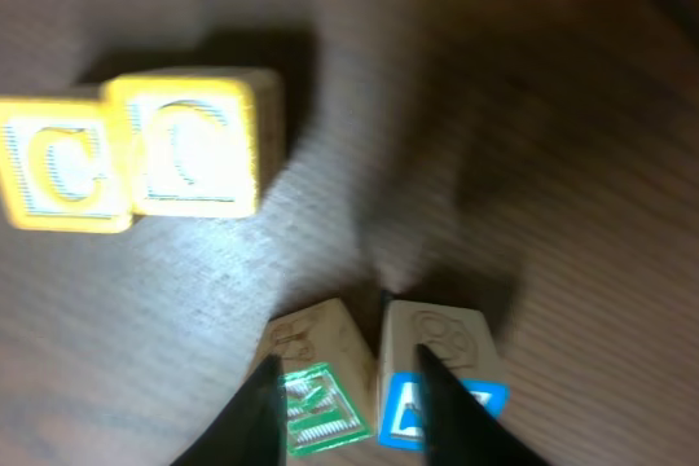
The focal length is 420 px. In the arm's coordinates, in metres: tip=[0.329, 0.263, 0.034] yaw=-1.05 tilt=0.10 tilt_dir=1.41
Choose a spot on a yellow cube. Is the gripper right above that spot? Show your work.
Yellow cube: pixel (197, 115)
Going straight down, the gripper lands at: (345, 292)
Error right in the image ≈ -0.029 m
Error up in the image ≈ 0.057 m
Image right, in the arm's axes = (cos(yaw), sin(yaw)) = (cos(-1.05), sin(-1.05)) = (0.498, -0.867)
Image up, in the arm's axes = (-sin(yaw), cos(yaw)) = (0.867, 0.498)
Move = error right · image right + error up · image up = -0.029 · (0.498, -0.867) + 0.057 · (0.867, 0.498) = (0.035, 0.054) m
Target = tip + move = (0.329, 0.263) + (0.035, 0.054) = (0.364, 0.317) m
Length of the move = √(0.035² + 0.054²) = 0.064 m
Lined up (within 0.02 m)? 0.064 ≥ 0.02, so no
